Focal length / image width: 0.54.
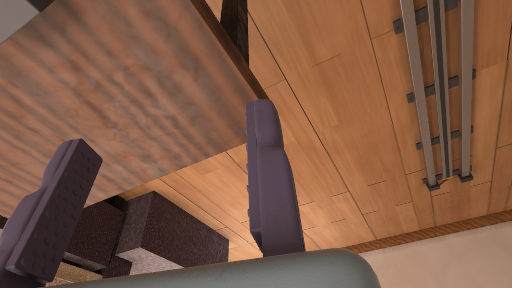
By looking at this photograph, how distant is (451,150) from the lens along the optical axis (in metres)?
1.736

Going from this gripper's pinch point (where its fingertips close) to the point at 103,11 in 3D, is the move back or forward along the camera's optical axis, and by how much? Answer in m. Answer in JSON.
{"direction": "forward", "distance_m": 0.195}

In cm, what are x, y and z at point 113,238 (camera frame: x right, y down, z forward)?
(-89.4, 59.3, 178.2)

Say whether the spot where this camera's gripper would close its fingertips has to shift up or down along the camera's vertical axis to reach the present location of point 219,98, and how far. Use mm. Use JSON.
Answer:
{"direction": "up", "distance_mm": 54}

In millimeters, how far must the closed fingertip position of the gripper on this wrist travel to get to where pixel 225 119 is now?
323

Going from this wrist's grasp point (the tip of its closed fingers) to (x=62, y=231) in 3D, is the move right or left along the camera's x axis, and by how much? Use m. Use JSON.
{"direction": "left", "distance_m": 0.068}

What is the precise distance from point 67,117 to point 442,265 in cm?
283.9

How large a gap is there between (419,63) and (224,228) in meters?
1.864

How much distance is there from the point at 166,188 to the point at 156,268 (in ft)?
1.813

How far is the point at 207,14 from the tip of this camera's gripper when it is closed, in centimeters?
26.8

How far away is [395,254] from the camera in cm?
255.2

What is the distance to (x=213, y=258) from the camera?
2.273 meters

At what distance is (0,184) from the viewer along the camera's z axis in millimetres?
543

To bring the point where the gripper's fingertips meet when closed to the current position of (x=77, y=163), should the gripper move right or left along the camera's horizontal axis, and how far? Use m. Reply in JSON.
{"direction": "left", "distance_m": 0.071}

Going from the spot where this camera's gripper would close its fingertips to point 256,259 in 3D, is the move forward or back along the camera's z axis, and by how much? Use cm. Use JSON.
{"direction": "back", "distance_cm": 5.9}

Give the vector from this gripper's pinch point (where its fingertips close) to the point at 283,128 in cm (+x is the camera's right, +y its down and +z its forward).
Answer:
(15.3, -7.4, 143.3)

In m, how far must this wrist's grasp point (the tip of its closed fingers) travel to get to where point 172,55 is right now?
0.276

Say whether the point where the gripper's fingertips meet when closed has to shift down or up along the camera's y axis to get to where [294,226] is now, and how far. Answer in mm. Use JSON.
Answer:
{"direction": "down", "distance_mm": 32}

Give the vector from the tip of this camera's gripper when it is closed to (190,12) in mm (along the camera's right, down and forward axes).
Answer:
(-70, -136, 199)

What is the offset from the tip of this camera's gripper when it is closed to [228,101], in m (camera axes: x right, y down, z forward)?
(-0.037, -0.050, 0.293)
